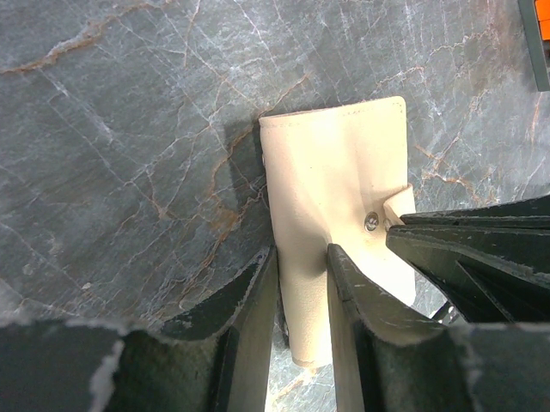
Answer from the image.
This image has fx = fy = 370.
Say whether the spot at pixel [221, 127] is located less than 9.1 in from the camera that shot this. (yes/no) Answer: yes
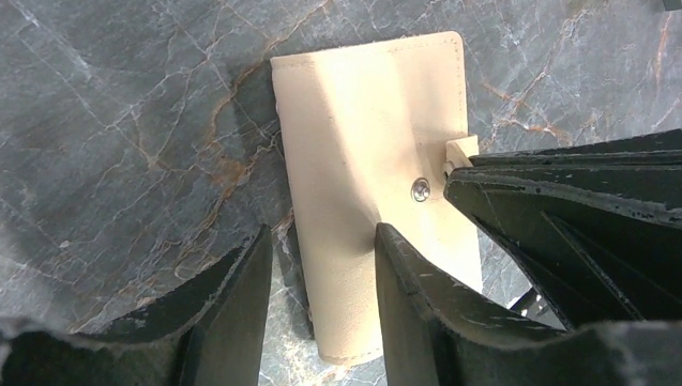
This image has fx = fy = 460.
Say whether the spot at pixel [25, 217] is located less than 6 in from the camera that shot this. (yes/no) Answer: yes
